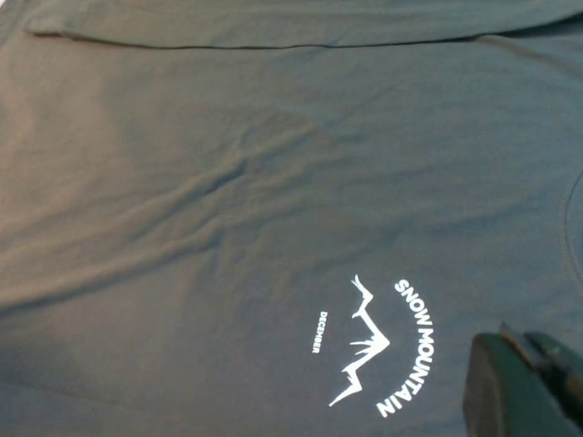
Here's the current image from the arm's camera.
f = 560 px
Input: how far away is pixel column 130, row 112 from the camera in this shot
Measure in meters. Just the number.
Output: 0.515
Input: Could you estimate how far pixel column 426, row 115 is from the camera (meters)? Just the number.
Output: 0.447
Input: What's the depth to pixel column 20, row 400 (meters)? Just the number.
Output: 0.384
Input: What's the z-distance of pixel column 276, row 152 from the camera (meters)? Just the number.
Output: 0.456
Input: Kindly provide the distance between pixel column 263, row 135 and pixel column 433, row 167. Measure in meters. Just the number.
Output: 0.142
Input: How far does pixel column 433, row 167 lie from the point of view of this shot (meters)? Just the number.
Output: 0.419
